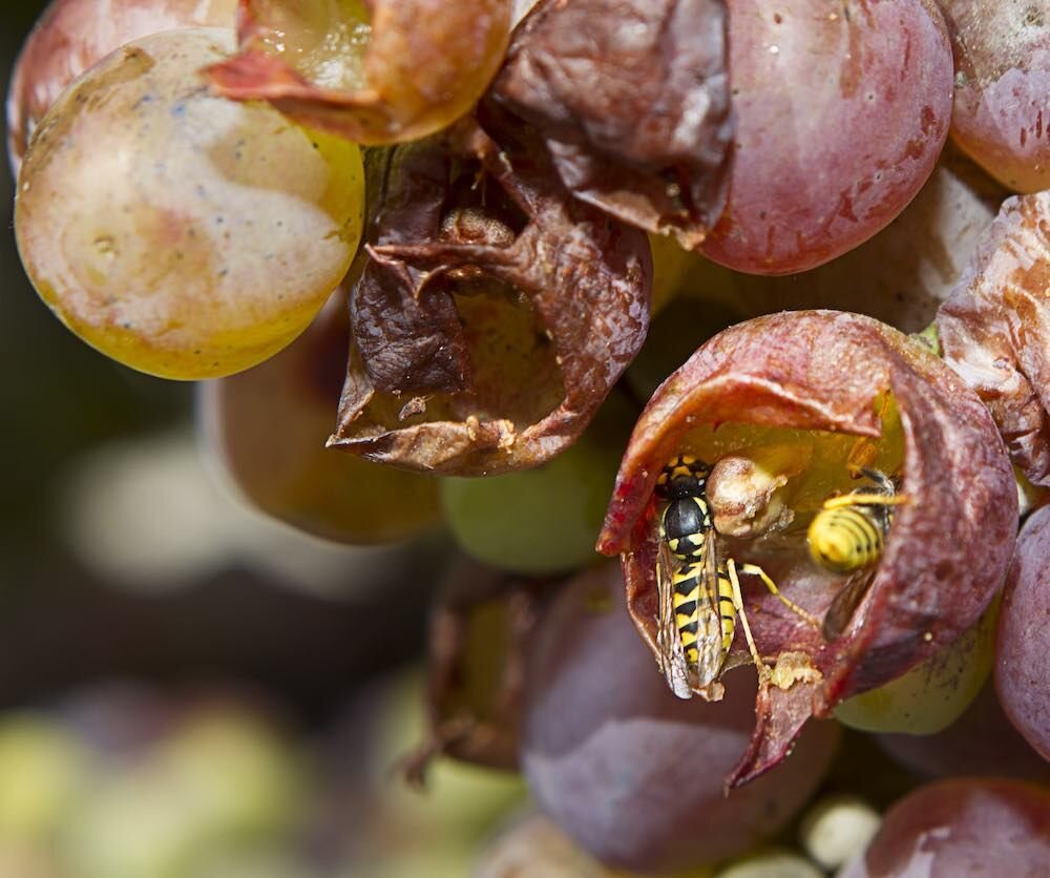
* **estimated 3D distance, the rotting grape seen at [828, 408] to the wasp seen at [698, 585]:** 13 millimetres.
* **the purple grape seen at [645, 743] camera distance:** 127 millimetres.
* **less depth (the wasp seen at [698, 585] vs the surface at [580, 465]):** The wasp seen at [698, 585].
* **the grape seen at [182, 212] camera range:** 97 millimetres.
* **the rotting grape seen at [828, 408] depth value:** 96 millimetres.
* **point-to-point distance the purple grape seen at [645, 743]–the grape seen at [182, 212]:** 50 millimetres.
* **distance camera to the surface at [1014, 9]:** 105 millimetres.
* **depth reading for the surface at [82, 49]:** 114 millimetres.
